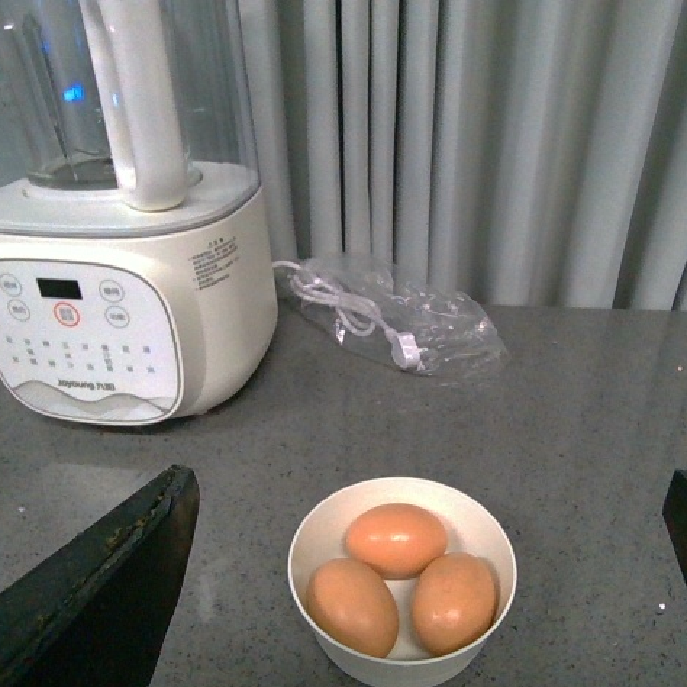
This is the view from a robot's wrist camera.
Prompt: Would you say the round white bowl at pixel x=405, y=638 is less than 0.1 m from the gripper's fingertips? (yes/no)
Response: No.

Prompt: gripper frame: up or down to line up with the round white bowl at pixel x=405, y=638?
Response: Down.

